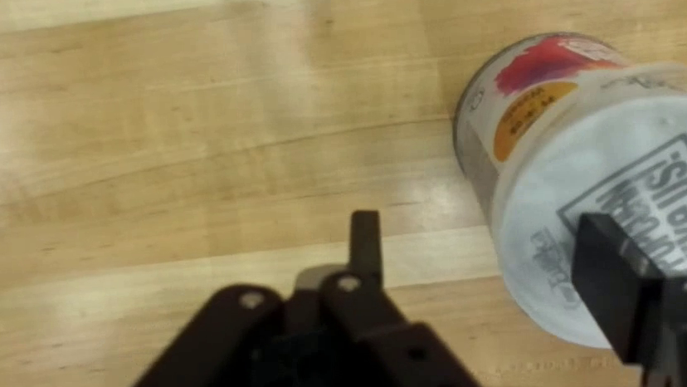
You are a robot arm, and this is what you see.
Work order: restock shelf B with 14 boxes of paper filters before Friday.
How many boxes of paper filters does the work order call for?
14 boxes
the depth at the spot at pixel [397, 283], in inches? Just the number.
10.9
Say the depth of the translucent whitish lid at [636, 158]. Give it in inches. Just the number.
5.7
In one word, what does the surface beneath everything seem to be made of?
Wood
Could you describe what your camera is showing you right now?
I see a light wooden surface with a round container on the right, which has a whitish lid with grey printing and a label with pink and orange patches. Dark gripper parts reach in from the bottom and the right edge, and the left side of the surface is empty.
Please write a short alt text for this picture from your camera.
A lidded round container sits on a wooden surface near a robot's dark gripper.
Taking the spot at pixel [629, 119] as the reference, how far behind it is the spot at pixel [260, 152] in depth, in inches? Just the number.
4.3
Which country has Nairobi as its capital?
Nairobi is the capital of Kenya.
